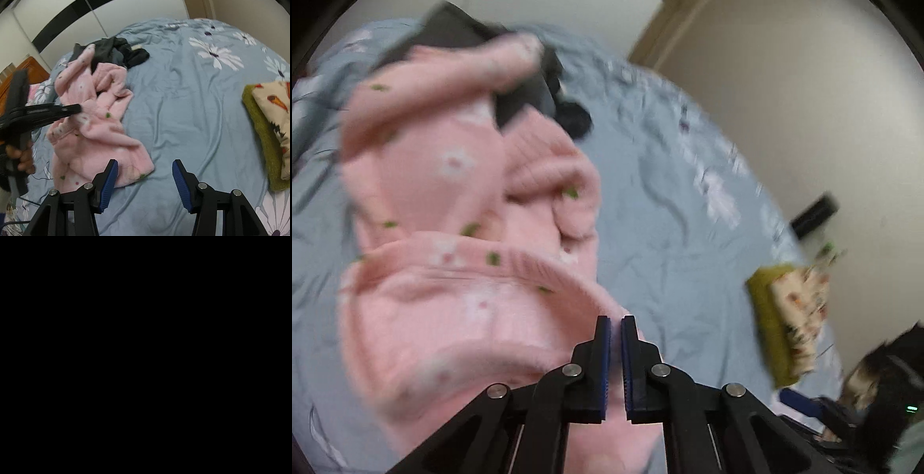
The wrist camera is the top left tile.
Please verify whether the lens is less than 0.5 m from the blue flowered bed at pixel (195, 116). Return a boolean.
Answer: true
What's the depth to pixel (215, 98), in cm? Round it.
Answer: approximately 27 cm
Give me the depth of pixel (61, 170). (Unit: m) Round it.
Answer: approximately 0.22 m
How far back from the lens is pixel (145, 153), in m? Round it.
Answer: approximately 0.24 m
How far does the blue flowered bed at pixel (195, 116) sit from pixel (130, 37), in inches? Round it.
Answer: approximately 27 in
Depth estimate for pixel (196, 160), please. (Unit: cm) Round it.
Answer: approximately 22 cm
